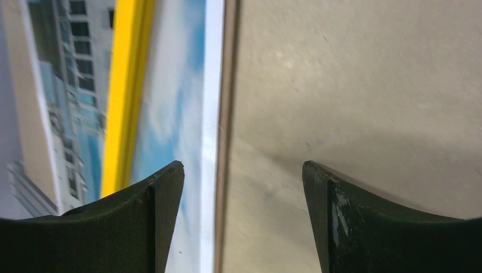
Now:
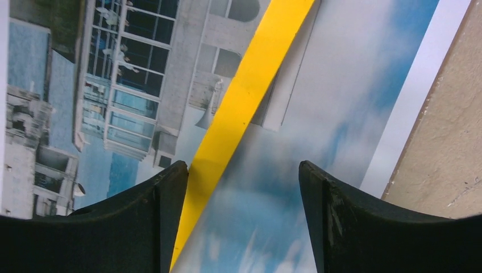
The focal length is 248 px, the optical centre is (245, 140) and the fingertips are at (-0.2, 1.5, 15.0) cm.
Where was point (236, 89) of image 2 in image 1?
[115, 76]
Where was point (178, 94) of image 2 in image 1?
[101, 88]
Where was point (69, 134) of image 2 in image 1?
[69, 126]
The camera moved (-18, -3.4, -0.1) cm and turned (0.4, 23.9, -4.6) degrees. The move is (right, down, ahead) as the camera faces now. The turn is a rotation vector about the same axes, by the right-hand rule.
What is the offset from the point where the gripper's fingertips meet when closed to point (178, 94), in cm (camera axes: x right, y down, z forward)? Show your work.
Same point in image 1: (101, 88)
Lens distortion: small
Without the rotation = (101, 88) rotated by (-0.4, -23.9, 4.6) degrees = (-88, 44)
Shift in x = -88 − 178 = -266 px
Pixels from centre = -88 − 245 = -333 px
Depth = (focal length × move right − pixels from centre × move ahead) / shift = (248 × (-18) − (-333) × (-0.1)) / (-266) = (-4464 − 33.3) / (-266) = -4497.3 / (-266) = 16.9 cm
Right of the camera = (x − centre x) × depth / focal length = (178 − 245) × 16.9 / 248 = -4.6 cm
Down from the camera = (y − centre y) × depth / focal length = (94 − 140) × 16.9 / 248 = -3.1 cm
Offset = (right, down, depth) − fingertips = (-4.6, -3.1, 16.9) − (-0.2, 1.5, 15.0) = (-4.4, -4.6, 1.9) cm
If I closed now, would that point be between the fingertips? no
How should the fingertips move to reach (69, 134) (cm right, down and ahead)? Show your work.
Same point in image 1: (69, 126)
Lens distortion: small
Without the rotation = (69, 126) rotated by (-0.4, -23.9, 4.6) degrees = (-168, 92)
Shift in x = -168 − 69 = -237 px
Pixels from centre = -168 − 245 = -413 px
Depth = (focal length × move right − pixels from centre × move ahead) / shift = (248 × (-18) − (-413) × (-0.1)) / (-237) = (-4464 − 41.3) / (-237) = -4505.3 / (-237) = 19.0 cm
Right of the camera ≈ -13.7 cm
Down from the camera ≈ -0.5 cm
Offset = (right, down, depth) − fingertips = (-13.7, -0.5, 19.0) − (-0.2, 1.5, 15.0) = (-13.5, -2.0, 4.0) cm
If I closed now, would that point be between the fingertips? no
